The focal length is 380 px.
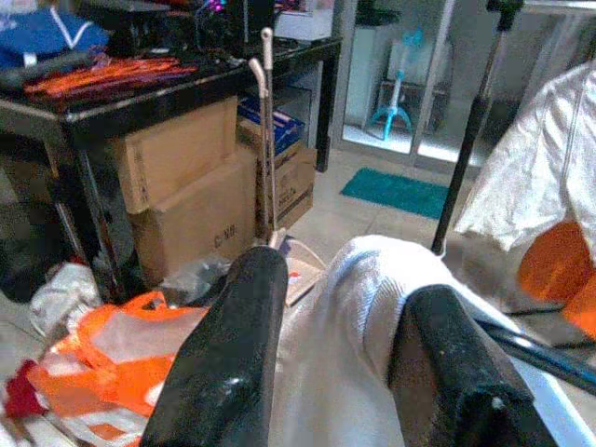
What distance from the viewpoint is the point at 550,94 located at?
87.4 centimetres

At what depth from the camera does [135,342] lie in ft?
2.497

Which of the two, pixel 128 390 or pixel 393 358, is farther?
pixel 128 390

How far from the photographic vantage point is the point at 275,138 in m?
1.294

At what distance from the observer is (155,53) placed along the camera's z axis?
3.337ft

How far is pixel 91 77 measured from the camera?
82.5 centimetres

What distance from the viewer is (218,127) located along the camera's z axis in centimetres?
114.3

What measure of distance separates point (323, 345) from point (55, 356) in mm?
817

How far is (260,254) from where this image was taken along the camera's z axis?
0.285 ft

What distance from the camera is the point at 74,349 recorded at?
74.6 centimetres

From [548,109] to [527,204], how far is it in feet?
0.740

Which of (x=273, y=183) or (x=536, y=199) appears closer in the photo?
(x=536, y=199)

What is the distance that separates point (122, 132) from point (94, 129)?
68 millimetres

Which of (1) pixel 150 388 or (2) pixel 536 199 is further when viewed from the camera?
(2) pixel 536 199

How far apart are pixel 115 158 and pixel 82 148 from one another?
0.099 meters

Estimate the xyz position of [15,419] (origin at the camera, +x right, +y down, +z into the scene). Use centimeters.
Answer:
(-65.2, 44.5, 84.7)

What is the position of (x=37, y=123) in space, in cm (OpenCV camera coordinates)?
(-50.6, -19.1, 71.0)

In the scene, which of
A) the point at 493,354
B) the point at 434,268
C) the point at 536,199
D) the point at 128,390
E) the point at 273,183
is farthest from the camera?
the point at 273,183

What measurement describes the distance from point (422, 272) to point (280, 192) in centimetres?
133.4

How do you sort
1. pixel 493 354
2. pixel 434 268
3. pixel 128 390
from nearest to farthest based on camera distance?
pixel 493 354 → pixel 434 268 → pixel 128 390

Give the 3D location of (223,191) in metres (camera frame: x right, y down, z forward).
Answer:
(-0.246, -0.098, 1.162)

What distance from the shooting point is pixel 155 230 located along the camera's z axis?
0.997 m

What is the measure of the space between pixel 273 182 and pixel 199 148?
0.246 m
